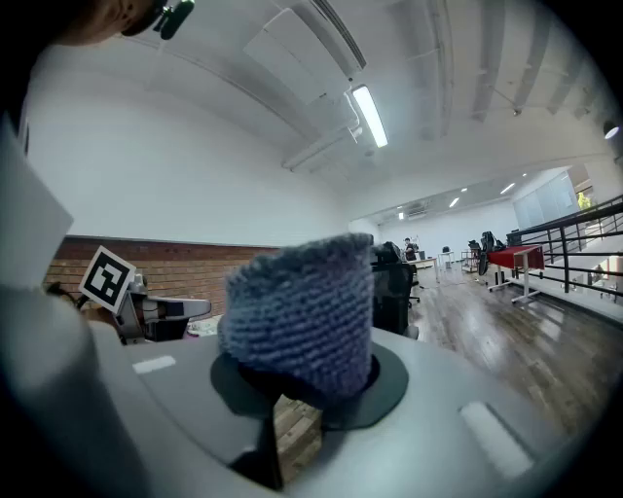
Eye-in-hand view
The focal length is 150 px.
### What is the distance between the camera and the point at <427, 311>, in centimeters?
206.3 centimeters

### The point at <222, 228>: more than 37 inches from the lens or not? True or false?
true

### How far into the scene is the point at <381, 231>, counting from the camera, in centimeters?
572.2 centimeters

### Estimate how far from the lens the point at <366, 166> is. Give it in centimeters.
320.1 centimeters

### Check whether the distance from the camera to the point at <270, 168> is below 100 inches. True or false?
true

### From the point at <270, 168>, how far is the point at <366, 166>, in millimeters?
2428 millimeters

